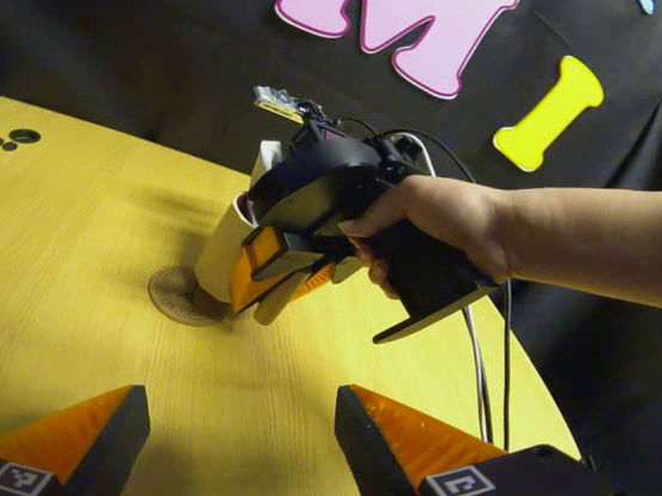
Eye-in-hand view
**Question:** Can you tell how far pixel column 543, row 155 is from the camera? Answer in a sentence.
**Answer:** The camera depth at pixel column 543, row 155 is 74.5 cm.

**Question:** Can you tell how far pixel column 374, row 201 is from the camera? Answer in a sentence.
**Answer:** The camera depth at pixel column 374, row 201 is 26.5 cm.

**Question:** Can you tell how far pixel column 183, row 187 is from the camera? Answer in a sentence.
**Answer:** The camera depth at pixel column 183, row 187 is 53.6 cm.

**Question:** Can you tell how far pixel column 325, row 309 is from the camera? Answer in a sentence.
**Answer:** The camera depth at pixel column 325, row 309 is 47.7 cm.

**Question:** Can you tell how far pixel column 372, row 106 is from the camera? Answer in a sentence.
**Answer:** The camera depth at pixel column 372, row 106 is 60.5 cm.

